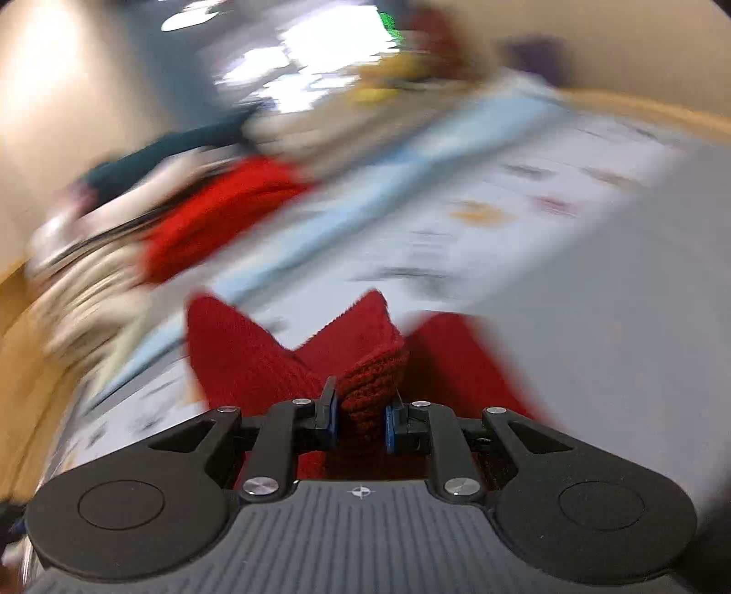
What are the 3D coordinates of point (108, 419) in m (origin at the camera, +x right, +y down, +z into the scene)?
(-0.682, 0.303, 0.710)

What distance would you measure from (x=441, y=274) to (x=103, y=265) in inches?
41.30

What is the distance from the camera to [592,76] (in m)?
0.863

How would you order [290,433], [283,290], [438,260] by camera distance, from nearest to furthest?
[290,433]
[438,260]
[283,290]

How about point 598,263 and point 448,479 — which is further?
point 598,263

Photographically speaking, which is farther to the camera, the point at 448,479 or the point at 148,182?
the point at 148,182

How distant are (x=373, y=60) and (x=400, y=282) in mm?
1295

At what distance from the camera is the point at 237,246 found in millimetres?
930

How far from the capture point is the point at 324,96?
6.309 feet

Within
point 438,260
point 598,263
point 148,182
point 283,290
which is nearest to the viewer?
point 598,263

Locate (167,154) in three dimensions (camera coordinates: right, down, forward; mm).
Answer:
(-651, -515, 941)

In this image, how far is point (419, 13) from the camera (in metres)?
1.120

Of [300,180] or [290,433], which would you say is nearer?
[290,433]

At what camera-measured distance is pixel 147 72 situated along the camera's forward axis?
1373mm

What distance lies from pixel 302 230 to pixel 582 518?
91.4cm

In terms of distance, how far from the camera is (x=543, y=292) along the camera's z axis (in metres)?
0.370

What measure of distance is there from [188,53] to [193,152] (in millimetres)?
1396

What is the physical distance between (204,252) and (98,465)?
961 mm

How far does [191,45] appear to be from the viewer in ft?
5.182

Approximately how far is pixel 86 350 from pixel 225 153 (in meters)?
0.865

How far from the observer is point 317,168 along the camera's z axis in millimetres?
1365

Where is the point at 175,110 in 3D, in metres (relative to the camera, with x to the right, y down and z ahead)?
(-1.078, -1.143, 1.547)

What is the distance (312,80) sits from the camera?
1.905m
